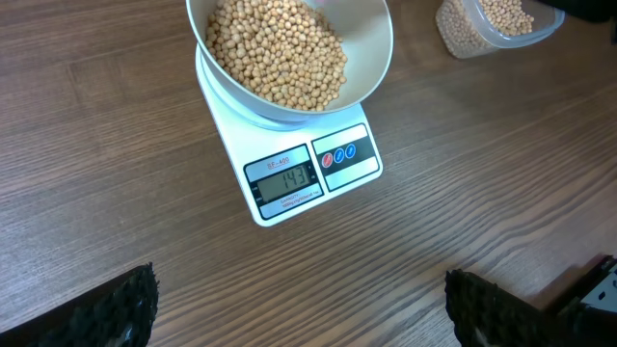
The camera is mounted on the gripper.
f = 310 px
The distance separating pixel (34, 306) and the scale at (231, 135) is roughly 7.9in.
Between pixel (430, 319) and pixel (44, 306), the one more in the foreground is pixel (44, 306).
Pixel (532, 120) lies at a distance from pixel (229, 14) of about 17.8in.
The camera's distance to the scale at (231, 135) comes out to 11.3in.
